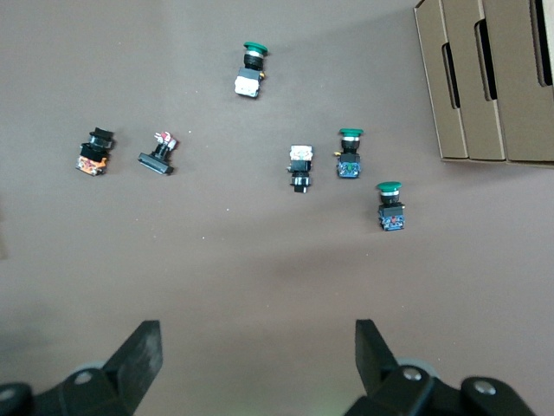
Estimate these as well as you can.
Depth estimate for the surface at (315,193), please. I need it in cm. Approximately 57.3 cm
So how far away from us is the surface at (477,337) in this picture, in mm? Approximately 609 mm
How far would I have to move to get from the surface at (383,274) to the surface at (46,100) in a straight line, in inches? Approximately 25.6 in
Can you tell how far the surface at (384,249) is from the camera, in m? Approximately 0.586 m
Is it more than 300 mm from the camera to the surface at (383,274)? Yes
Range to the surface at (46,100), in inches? Approximately 22.0 in
